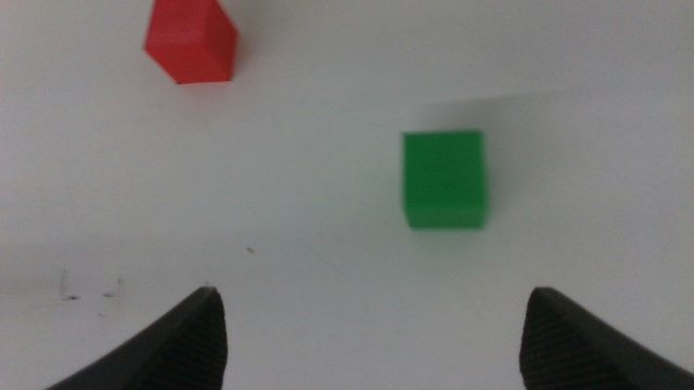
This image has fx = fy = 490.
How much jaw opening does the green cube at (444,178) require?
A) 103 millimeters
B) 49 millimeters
B
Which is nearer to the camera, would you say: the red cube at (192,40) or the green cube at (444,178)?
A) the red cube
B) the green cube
B
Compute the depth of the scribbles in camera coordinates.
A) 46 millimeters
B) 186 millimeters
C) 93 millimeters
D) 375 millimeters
D
